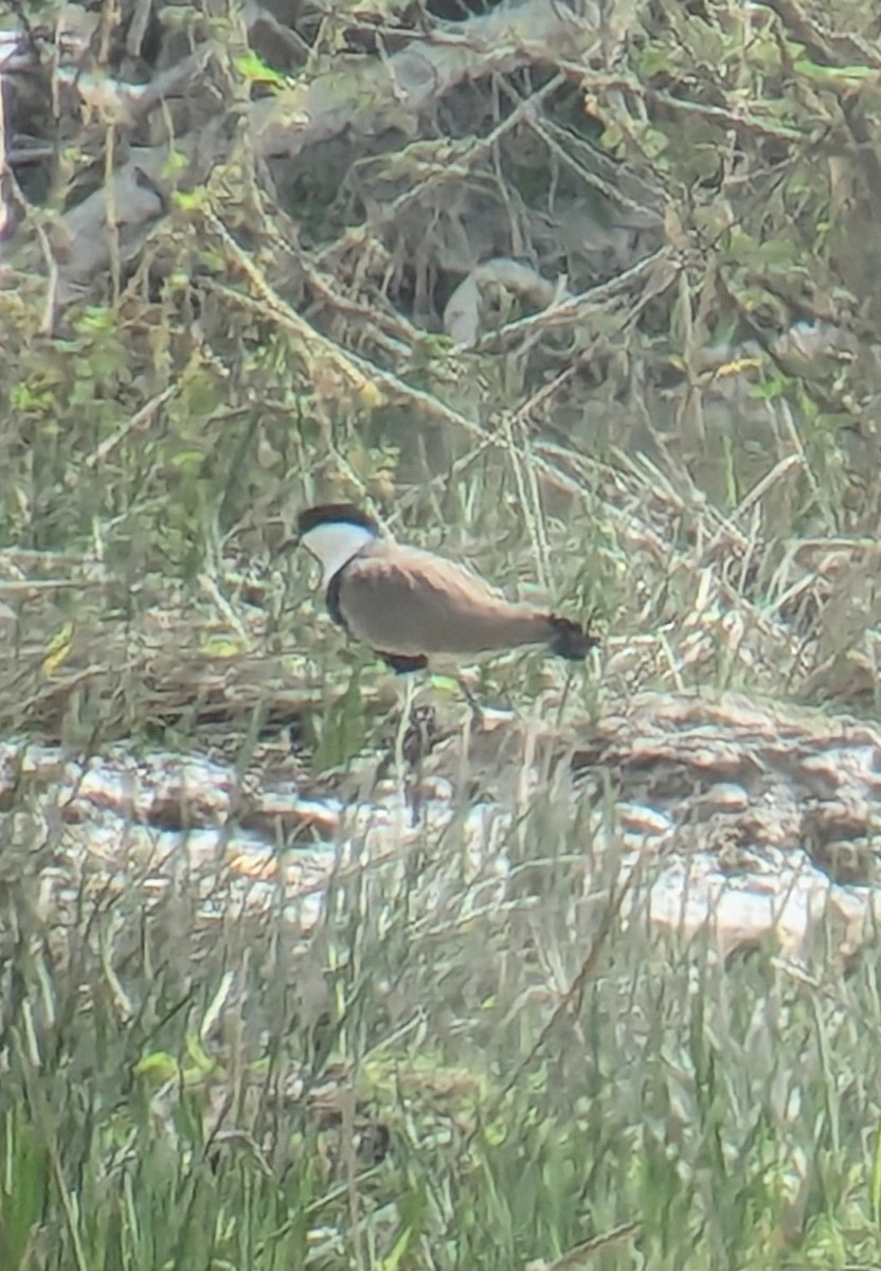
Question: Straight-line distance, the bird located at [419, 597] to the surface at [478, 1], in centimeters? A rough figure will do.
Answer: Approximately 64 centimeters

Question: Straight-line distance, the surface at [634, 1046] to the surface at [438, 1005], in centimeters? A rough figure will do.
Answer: Approximately 15 centimeters

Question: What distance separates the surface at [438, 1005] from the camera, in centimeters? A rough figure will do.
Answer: Approximately 218 centimeters

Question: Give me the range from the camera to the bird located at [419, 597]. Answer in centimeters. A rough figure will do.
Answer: Approximately 246 centimeters

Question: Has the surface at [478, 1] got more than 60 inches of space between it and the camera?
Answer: Yep

